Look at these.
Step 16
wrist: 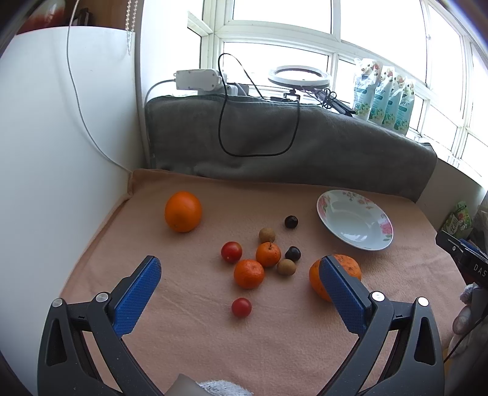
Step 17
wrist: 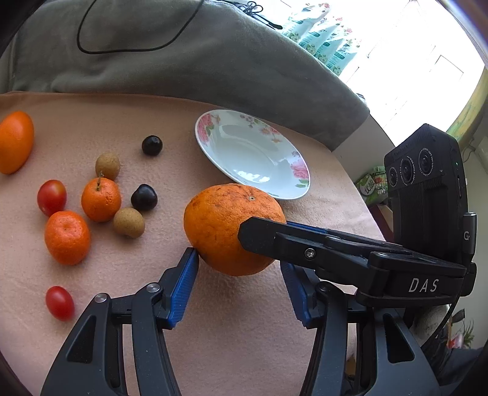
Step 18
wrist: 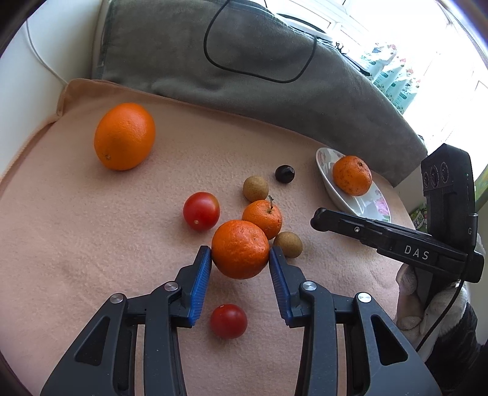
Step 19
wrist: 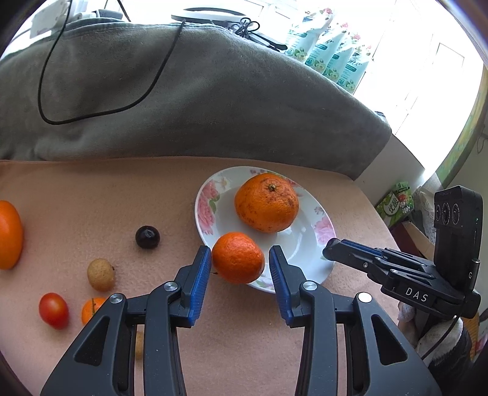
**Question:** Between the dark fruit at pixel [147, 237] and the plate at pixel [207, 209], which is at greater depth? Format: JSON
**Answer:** {"estimate": "plate"}

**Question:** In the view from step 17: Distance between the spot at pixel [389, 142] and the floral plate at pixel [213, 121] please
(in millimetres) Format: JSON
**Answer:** {"estimate_mm": 726}

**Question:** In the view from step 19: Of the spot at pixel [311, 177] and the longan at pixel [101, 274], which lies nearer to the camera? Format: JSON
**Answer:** {"estimate": "longan at pixel [101, 274]"}

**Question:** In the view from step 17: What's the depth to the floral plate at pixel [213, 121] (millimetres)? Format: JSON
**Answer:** {"estimate_mm": 252}

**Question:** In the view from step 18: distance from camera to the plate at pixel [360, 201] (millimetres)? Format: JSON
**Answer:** {"estimate_mm": 289}

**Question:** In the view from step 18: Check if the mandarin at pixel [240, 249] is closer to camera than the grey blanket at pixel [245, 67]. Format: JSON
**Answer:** {"estimate": true}

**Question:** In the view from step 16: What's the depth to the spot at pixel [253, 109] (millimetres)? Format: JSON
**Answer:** {"estimate_mm": 329}

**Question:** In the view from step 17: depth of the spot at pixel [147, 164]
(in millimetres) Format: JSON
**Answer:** {"estimate_mm": 185}

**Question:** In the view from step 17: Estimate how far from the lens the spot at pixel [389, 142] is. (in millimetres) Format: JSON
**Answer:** {"estimate_mm": 557}

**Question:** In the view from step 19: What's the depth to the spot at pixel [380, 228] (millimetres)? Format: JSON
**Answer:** {"estimate_mm": 336}

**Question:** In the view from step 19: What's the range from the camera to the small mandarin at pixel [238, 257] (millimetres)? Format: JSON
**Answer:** {"estimate_mm": 110}

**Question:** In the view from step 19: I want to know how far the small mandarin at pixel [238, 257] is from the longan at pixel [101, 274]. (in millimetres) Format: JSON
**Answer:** {"estimate_mm": 116}

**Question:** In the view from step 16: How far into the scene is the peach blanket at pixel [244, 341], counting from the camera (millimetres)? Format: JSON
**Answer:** {"estimate_mm": 173}

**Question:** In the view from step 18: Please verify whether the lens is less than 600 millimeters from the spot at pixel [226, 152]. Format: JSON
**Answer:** {"estimate": true}

